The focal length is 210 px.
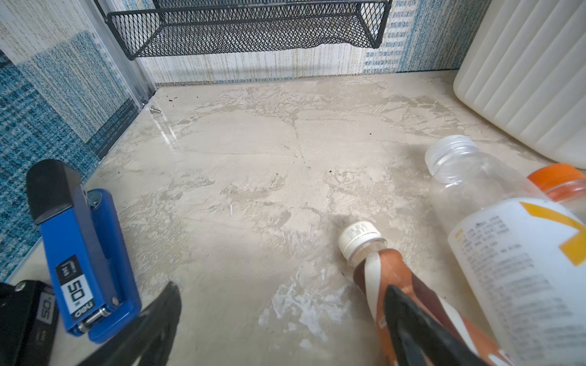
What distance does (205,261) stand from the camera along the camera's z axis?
178 millimetres

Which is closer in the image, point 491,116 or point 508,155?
point 508,155

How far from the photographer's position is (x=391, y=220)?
192 mm

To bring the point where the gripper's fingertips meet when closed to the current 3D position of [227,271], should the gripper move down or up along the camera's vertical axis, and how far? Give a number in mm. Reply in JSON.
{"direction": "down", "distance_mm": 24}

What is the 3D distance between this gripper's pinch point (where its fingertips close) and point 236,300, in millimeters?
82

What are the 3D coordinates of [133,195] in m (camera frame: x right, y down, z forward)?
(-0.166, 0.019, 0.230)

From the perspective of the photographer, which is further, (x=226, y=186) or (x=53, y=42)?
(x=53, y=42)

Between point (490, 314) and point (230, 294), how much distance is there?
170 millimetres

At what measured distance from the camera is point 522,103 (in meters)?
0.22

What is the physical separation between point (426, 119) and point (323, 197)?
19.6 cm

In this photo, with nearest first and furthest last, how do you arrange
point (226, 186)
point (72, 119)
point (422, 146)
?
point (226, 186)
point (422, 146)
point (72, 119)

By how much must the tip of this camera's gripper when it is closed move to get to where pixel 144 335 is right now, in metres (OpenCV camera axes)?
(-0.046, -0.001, -0.025)

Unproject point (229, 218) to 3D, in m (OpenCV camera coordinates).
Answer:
(-0.051, 0.038, 0.203)

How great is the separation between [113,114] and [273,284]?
1.325ft

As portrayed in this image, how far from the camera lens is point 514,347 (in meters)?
0.11

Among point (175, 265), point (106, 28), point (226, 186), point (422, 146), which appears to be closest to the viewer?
point (175, 265)

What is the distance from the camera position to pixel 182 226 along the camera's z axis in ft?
0.66

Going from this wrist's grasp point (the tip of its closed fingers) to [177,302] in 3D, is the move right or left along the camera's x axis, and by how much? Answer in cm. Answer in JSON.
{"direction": "left", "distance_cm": 4.5}

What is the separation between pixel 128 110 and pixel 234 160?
0.30 metres

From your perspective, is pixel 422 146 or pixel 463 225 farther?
pixel 422 146

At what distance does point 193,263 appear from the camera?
177mm

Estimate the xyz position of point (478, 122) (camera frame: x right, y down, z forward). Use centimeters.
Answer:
(26.2, -6.8, 27.2)

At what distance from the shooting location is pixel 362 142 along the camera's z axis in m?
0.26

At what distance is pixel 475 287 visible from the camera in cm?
13.2

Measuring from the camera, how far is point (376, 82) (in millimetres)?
354

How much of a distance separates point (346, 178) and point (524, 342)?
0.15m

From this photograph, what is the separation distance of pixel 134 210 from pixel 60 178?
0.06m
